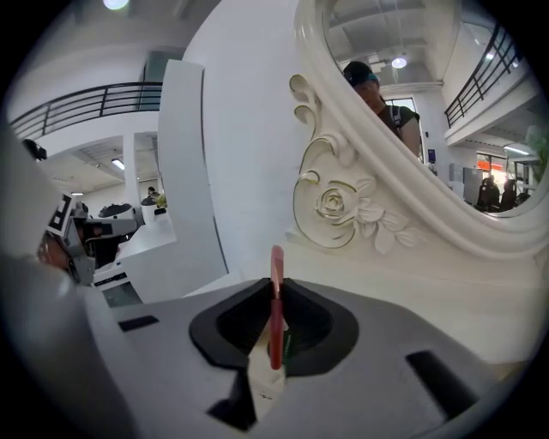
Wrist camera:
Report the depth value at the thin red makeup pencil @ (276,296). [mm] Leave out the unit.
96
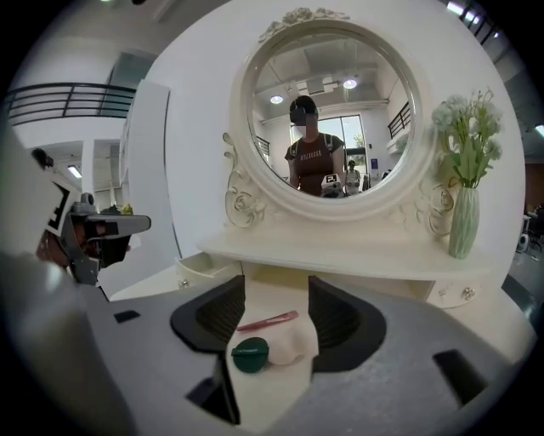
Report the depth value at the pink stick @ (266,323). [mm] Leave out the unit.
172
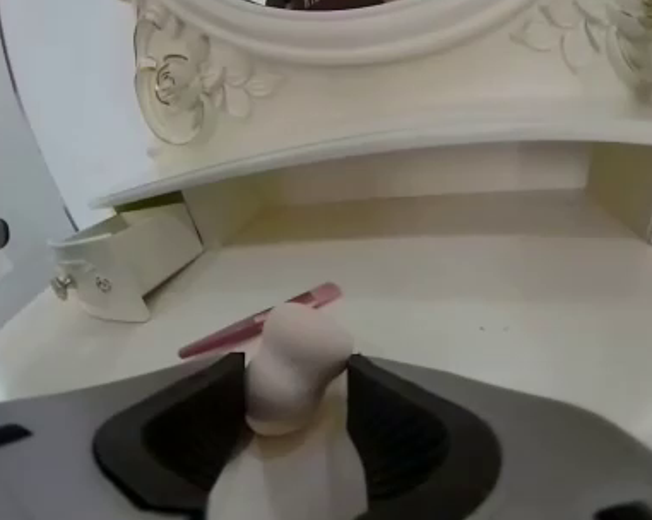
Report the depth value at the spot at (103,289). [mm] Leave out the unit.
159
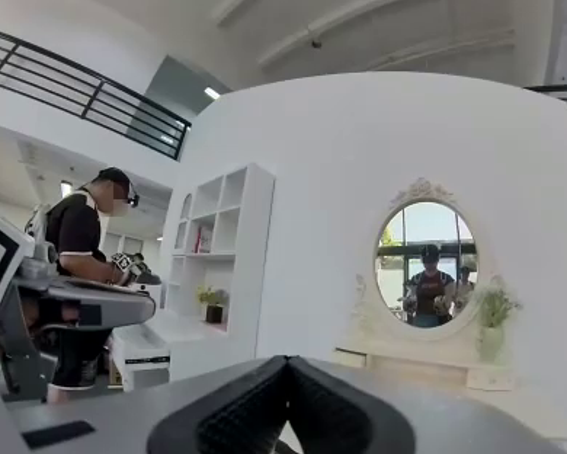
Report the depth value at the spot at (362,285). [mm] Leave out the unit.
959
